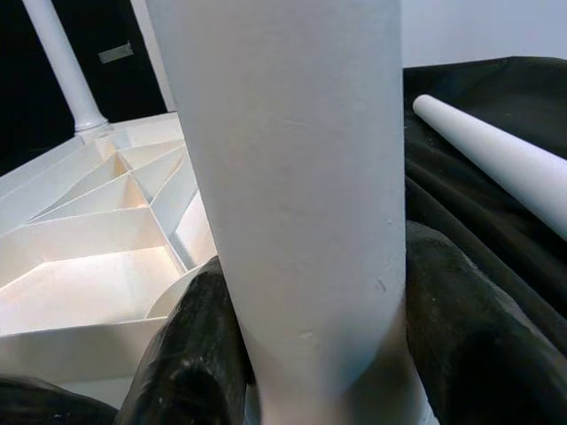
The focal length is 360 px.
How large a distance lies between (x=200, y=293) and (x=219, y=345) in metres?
0.011

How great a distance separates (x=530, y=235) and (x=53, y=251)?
0.326 m

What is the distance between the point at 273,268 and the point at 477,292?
1.33 inches

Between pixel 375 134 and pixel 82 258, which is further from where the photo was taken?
pixel 82 258

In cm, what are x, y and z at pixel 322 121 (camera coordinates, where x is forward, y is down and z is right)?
(5.2, -1.2, 0.5)

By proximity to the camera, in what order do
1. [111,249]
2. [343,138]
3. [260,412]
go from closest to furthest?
1. [343,138]
2. [260,412]
3. [111,249]

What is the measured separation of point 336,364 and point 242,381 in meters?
0.018

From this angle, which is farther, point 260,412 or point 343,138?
point 260,412

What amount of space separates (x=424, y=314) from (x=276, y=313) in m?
0.026

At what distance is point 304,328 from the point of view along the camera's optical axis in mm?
62

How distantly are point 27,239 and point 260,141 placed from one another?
11.29 inches

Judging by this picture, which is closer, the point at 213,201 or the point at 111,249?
the point at 213,201

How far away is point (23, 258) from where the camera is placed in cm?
26.2

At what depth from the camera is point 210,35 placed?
5.0 cm

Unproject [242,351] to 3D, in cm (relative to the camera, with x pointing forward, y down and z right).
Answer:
(7.0, 2.8, -0.8)

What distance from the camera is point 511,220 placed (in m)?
0.236

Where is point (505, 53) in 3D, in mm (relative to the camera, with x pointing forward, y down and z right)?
(535, -230, 326)

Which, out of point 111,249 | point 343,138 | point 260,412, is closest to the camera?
point 343,138

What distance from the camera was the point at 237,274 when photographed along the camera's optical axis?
0.062 metres

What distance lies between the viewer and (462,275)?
62mm

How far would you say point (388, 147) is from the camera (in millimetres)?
56

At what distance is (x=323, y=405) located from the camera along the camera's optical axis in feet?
0.224

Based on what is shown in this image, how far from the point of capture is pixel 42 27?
489 mm
